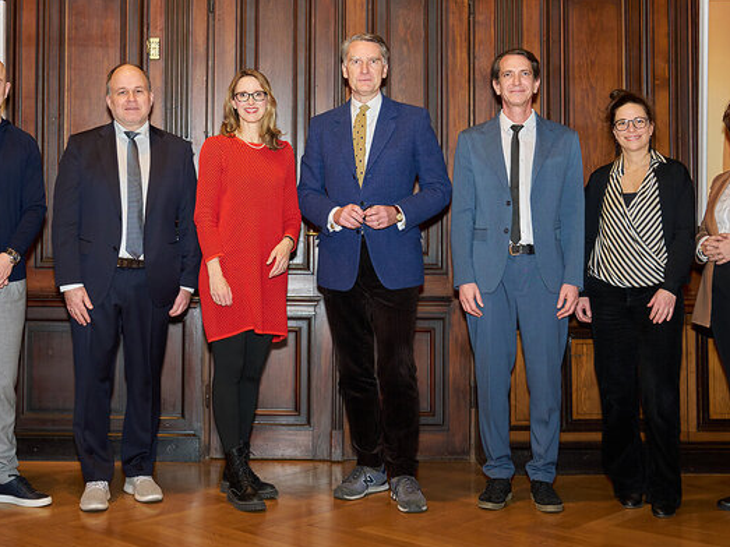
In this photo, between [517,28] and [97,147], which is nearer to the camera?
[97,147]

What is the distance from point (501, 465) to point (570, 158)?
1.28 metres

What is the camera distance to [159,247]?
11.3ft

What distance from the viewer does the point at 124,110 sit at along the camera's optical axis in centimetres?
345

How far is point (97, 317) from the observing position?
11.1ft

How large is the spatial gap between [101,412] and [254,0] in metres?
2.27

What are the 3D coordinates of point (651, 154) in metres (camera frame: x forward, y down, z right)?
(3.48, -0.49, 1.17)

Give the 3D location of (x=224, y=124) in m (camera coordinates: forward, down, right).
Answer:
(3.43, -0.60, -0.57)

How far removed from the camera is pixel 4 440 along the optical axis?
347 cm

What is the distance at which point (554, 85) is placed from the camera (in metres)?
4.40

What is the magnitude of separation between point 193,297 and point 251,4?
5.12ft

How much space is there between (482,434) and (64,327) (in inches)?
89.4

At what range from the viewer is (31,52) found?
4377 mm

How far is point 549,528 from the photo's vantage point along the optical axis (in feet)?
10.4

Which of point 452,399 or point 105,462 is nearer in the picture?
point 105,462

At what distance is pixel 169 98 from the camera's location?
4.40 metres

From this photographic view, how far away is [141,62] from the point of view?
4413 millimetres

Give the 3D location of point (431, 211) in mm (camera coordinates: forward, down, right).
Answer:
(3418, -251, 270)

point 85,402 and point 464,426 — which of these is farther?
point 464,426

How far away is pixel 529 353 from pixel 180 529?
59.4 inches

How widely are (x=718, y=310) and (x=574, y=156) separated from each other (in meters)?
0.84
